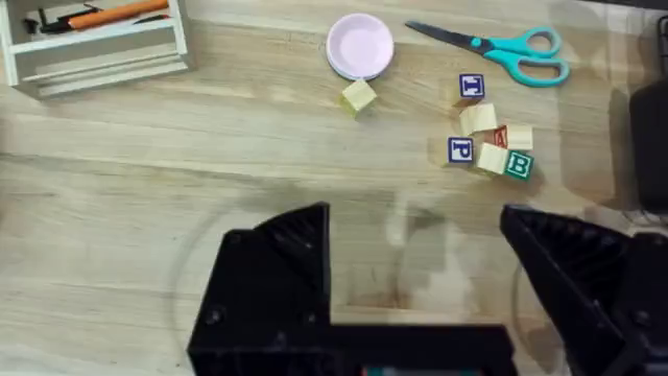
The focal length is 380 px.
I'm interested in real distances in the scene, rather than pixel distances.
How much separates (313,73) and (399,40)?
0.390ft

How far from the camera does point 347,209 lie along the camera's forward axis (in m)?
0.446

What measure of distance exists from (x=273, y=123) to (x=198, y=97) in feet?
0.313

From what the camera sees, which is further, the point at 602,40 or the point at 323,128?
the point at 602,40

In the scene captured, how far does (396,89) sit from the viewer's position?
473mm

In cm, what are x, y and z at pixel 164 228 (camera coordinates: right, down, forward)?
(-18.9, 4.1, 43.0)

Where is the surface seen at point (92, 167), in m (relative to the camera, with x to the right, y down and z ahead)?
(-0.274, -0.028, 0.436)

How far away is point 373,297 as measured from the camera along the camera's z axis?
0.432 metres

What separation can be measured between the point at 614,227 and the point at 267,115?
44.1 centimetres

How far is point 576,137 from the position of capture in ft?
1.566

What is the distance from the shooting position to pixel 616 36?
50.3 cm

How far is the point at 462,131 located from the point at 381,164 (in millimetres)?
110

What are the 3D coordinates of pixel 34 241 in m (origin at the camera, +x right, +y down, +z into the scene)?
(-0.327, 0.055, 0.420)

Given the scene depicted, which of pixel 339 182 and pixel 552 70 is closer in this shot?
pixel 339 182

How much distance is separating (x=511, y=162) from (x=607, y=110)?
6.76 inches

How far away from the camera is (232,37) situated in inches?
18.55

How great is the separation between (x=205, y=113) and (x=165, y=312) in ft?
0.759

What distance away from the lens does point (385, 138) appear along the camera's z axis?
462 millimetres

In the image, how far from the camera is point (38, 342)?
1.329 ft

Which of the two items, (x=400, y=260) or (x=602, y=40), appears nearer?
(x=400, y=260)

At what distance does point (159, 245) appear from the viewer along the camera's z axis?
1.401 feet
